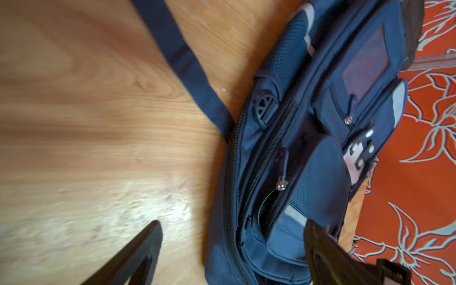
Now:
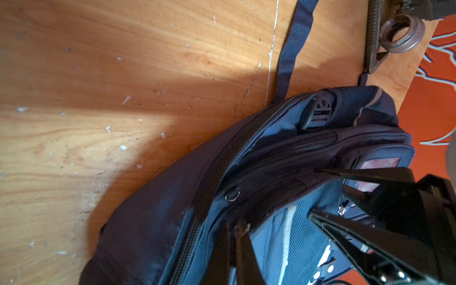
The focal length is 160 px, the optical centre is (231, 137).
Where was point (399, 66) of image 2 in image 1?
hidden
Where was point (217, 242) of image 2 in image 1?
on the gripper
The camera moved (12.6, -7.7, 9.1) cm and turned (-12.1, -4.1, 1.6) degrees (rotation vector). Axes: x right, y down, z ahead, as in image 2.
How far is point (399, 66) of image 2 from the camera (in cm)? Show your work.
Same point in image 1: hidden, so can't triangulate
Estimated depth ≈ 36.6 cm
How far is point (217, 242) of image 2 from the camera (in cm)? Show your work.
Same point in image 1: it moves with the camera, so can't triangulate
Estimated depth ≈ 7.6 cm
